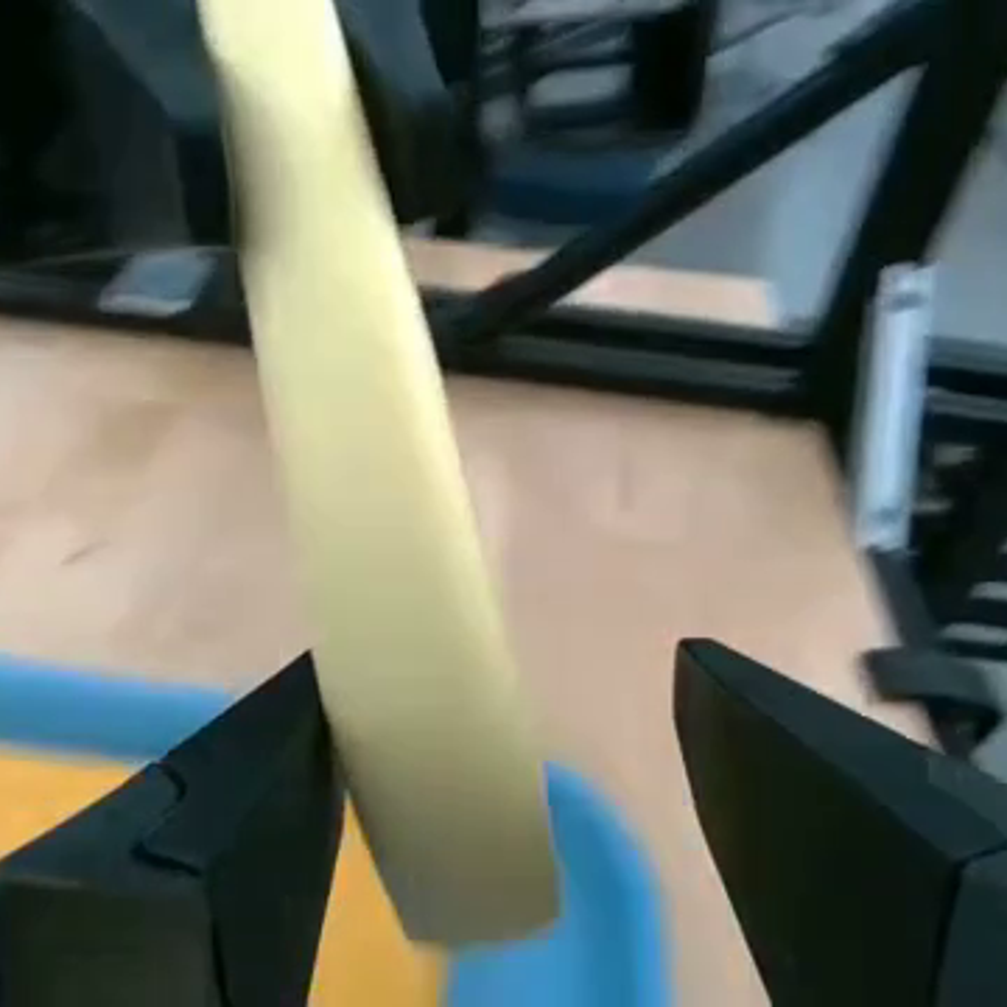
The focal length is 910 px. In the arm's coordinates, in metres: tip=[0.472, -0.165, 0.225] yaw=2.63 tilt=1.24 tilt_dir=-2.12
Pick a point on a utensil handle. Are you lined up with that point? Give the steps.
Utensil handle: pixel (370, 532)
Spot straight below the gripper: below the image
Offset right in the image ≈ -0.019 m
Offset up in the image ≈ -0.006 m, ignoring height (the point only appears above the landing spot because of the viewpoint)
Image right, in the arm's axes = (cos(yaw), sin(yaw)) = (cos(2.63), sin(2.63)) = (-0.872, 0.490)
Image up, in the arm's axes = (-sin(yaw), cos(yaw)) = (-0.490, -0.872)
Move = offset right × image right + offset up × image up = -0.019 × (-0.872, 0.490) + (-0.006) × (-0.490, -0.872) = (0.020, -0.004) m
Target = tip + move = (0.472, -0.165) + (0.020, -0.004) = (0.492, -0.169) m
Distance to move = √(0.020² + (-0.004)²) = 0.02040 m
Lined up (within 0.02 m)? 0.02040 ≥ 0.02, so no
